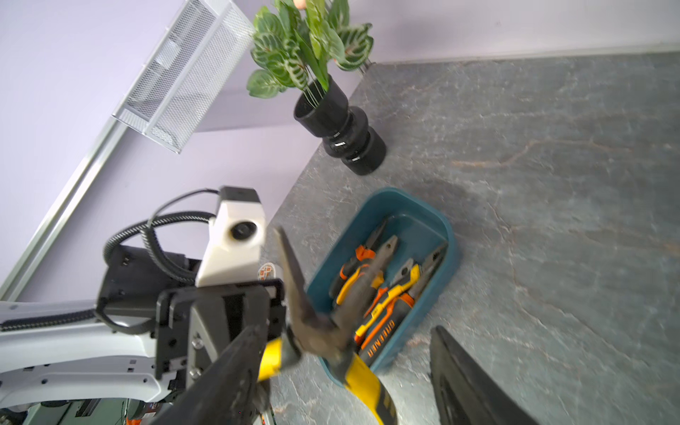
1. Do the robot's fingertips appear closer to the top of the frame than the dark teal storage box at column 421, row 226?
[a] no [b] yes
a
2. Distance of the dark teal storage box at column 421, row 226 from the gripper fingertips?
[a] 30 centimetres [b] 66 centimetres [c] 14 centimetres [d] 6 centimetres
a
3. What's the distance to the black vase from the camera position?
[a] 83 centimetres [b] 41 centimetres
b
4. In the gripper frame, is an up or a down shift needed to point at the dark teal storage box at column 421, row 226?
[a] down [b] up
a
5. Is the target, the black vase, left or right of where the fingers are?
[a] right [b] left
b
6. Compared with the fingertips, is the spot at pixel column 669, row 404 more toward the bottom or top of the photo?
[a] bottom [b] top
a
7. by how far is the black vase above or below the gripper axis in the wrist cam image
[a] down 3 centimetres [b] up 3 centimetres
b
